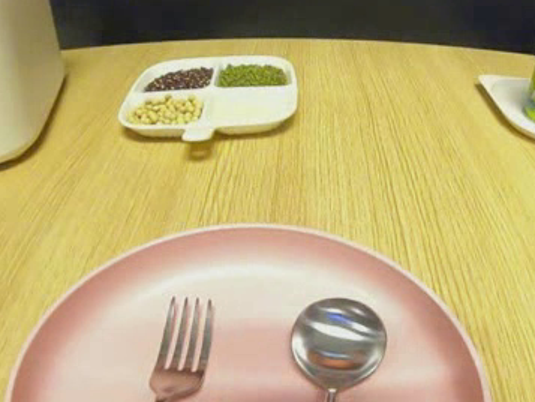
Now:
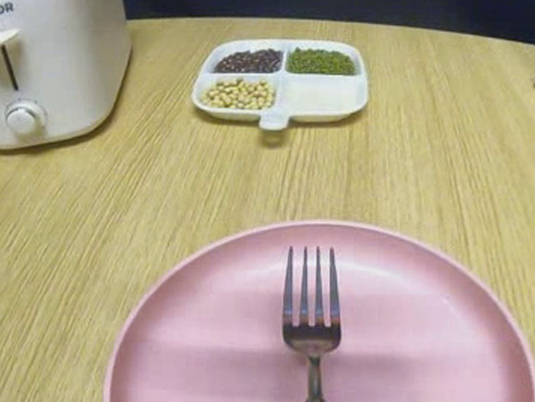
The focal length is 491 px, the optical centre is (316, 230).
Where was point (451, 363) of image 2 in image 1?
[388, 368]
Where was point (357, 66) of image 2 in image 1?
[288, 77]
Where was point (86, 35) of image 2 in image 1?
[10, 57]
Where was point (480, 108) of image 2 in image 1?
[416, 110]
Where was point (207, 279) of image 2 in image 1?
[120, 290]
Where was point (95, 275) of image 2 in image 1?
[13, 294]
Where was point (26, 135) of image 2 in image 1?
out of view
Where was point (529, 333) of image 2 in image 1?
[478, 332]
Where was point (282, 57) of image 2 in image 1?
[213, 74]
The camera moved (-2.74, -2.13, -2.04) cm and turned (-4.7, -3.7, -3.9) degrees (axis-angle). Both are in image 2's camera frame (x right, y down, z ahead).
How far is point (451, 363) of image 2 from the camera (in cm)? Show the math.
Same point in image 1: (388, 368)
Lens distortion: too large to triangulate
Depth by eye ~ 23.9 cm
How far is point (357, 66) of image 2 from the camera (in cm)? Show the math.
Same point in image 1: (288, 77)
Lens distortion: too large to triangulate
Depth by eye ~ 46.1 cm
